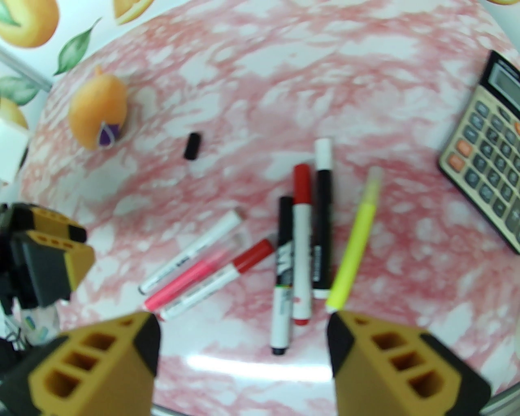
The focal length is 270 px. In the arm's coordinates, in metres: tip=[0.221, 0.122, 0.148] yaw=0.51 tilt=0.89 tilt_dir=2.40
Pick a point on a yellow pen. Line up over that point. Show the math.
Yellow pen: pixel (345, 276)
Spot straight below the gripper: (307, 306)
Gap right in the image: about 0.034 m
Gap up in the image: about 0.022 m
Image right, in the arm's axes = (cos(yaw), sin(yaw)) = (cos(0.51), sin(0.51)) = (0.873, 0.488)
Image up, in the arm's axes = (-sin(yaw), cos(yaw)) = (-0.488, 0.873)
Move = gap right * image right + gap up * image up = 0.034 * (0.873, 0.488) + 0.022 * (-0.488, 0.873) = (0.019, 0.036) m
Target = tip + move = (0.221, 0.122) + (0.019, 0.036) = (0.240, 0.158) m
Distance to move = sqrt(0.019^2 + 0.036^2) = 0.041 m
Already lined up (within 0.02 m)? 0.041 >= 0.02, so no
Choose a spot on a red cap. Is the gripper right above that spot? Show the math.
Red cap: pixel (302, 171)
Spot straight below the gripper: (307, 306)
Gap right in the image: about 0.005 m
Gap up in the image: about 0.119 m
Image right, in the arm's axes = (cos(yaw), sin(yaw)) = (cos(0.51), sin(0.51)) = (0.873, 0.488)
Image up, in the arm's axes = (-sin(yaw), cos(yaw)) = (-0.488, 0.873)
Move = gap right * image right + gap up * image up = 0.005 * (0.873, 0.488) + 0.119 * (-0.488, 0.873) = (-0.054, 0.106) m
Target = tip + move = (0.221, 0.122) + (-0.054, 0.106) = (0.167, 0.228) m
Distance to move = sqrt((-0.054)^2 + 0.106^2) = 0.119 m
Lined up (within 0.02 m)? 0.119 >= 0.02, so no
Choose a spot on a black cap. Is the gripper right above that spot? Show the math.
Black cap: pixel (286, 201)
Spot straight below the gripper: (307, 306)
Gap right in the image: about -0.014 m
Gap up in the image: about 0.094 m
Image right, in the arm's axes = (cos(yaw), sin(yaw)) = (cos(0.51), sin(0.51)) = (0.873, 0.488)
Image up, in the arm's axes = (-sin(yaw), cos(yaw)) = (-0.488, 0.873)
Move = gap right * image right + gap up * image up = -0.014 * (0.873, 0.488) + 0.094 * (-0.488, 0.873) = (-0.058, 0.075) m
Target = tip + move = (0.221, 0.122) + (-0.058, 0.075) = (0.163, 0.197) m
Distance to move = sqrt((-0.058)^2 + 0.075^2) = 0.095 m
Lined up (within 0.02 m)? 0.095 >= 0.02, so no
